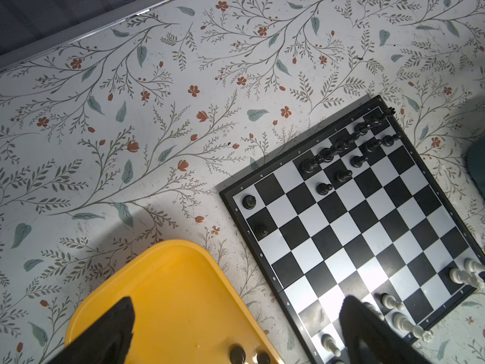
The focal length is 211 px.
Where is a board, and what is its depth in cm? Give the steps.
Pixel: (359, 228)
Endpoints: (274, 292), (441, 189)
Apparent span = √((441 - 274)² + (292 - 189)²) = 196 px
Actual span ≈ 27.9 cm
Depth = focal length × actual span / apparent span = 211 × 27.9 / 196 = 30.0 cm
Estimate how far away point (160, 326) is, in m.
0.265
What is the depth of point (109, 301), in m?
0.253
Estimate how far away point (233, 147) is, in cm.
30.9
